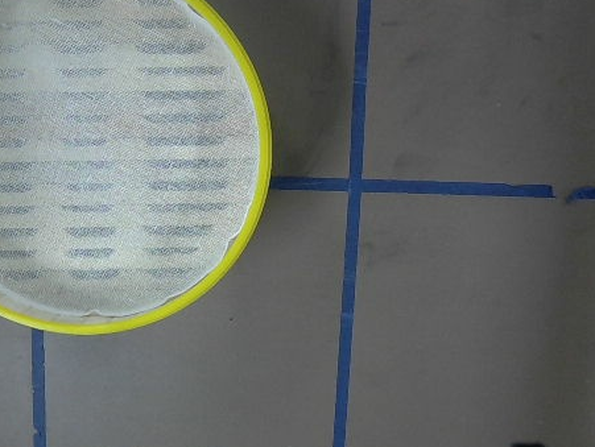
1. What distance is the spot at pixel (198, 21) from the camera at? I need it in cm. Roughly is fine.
That's 36 cm.
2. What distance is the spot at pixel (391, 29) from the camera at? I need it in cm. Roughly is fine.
That's 46 cm.
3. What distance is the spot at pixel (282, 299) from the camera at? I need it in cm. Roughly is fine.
That's 48 cm.
